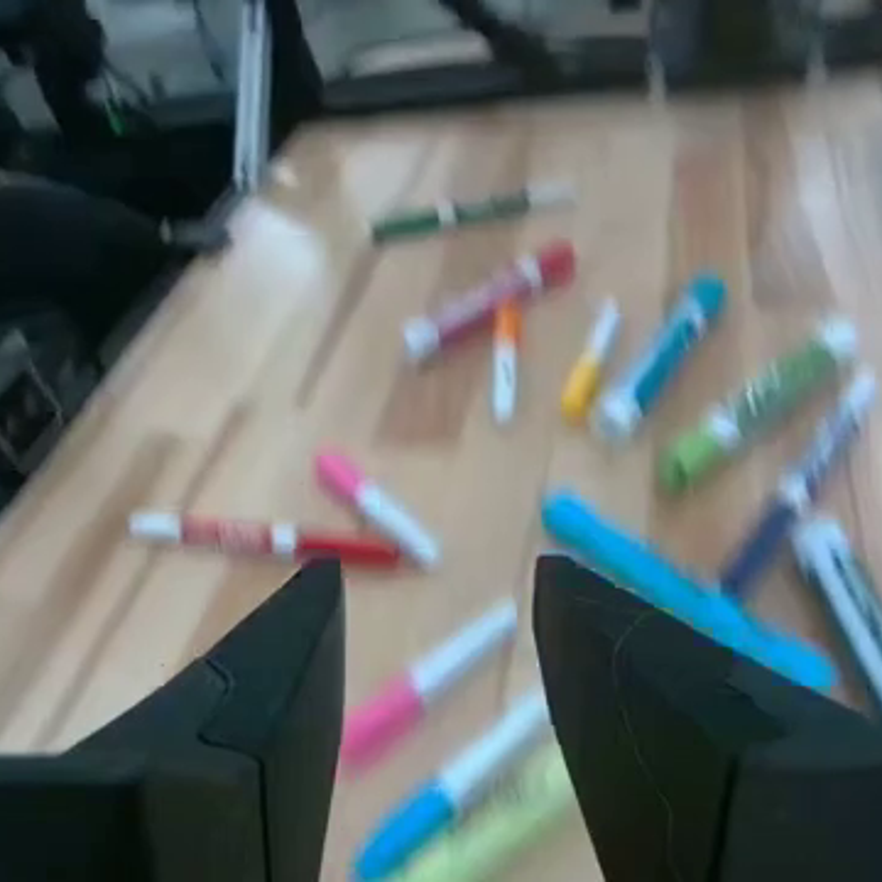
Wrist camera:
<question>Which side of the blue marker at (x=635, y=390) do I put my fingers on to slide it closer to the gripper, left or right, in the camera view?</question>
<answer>right</answer>
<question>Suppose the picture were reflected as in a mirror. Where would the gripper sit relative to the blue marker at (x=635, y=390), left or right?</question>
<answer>right</answer>
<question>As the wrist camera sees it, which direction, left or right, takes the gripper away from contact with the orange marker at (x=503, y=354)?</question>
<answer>left</answer>
